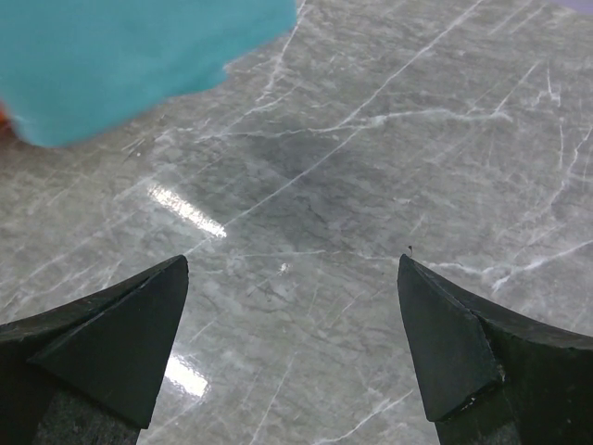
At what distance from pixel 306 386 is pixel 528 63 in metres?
0.45

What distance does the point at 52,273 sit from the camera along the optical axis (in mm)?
381

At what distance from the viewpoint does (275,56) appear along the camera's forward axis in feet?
1.52

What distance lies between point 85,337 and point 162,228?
326 millimetres

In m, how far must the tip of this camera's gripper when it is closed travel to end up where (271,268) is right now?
0.22

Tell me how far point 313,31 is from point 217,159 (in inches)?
8.62

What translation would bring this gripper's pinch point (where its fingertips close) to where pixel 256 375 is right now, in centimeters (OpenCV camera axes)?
(-3.8, 12.4, 18.6)

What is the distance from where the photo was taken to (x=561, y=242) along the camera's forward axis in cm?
36.1

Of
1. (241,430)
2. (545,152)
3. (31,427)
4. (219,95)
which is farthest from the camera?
(219,95)

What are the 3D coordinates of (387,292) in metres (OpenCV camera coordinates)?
(0.082, 0.070, 0.354)

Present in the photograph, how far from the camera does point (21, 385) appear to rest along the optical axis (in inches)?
2.50

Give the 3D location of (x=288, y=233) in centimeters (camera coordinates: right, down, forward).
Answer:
(-1.6, 1.3, 38.0)

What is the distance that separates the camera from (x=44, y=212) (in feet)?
1.33

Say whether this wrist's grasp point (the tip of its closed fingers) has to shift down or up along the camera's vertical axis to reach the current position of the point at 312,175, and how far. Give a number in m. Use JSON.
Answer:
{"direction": "up", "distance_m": 0.068}

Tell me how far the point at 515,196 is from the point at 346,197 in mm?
178

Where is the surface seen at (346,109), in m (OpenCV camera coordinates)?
(0.050, -0.131, 0.429)

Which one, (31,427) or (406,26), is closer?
(31,427)

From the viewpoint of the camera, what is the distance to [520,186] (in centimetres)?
38.4

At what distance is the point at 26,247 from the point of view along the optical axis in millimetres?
393

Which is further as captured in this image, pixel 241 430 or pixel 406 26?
pixel 406 26

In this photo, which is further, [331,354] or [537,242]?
[537,242]

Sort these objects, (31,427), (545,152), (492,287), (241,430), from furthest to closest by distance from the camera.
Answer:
(545,152) > (492,287) > (241,430) > (31,427)

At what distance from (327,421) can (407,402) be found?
0.07 m

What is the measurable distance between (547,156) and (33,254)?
0.57 m

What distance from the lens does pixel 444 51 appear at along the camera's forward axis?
1.478 feet

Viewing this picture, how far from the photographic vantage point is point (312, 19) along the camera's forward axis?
18.99 inches

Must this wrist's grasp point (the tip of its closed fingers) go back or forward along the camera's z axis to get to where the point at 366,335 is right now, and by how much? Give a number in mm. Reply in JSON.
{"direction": "forward", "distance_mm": 192}
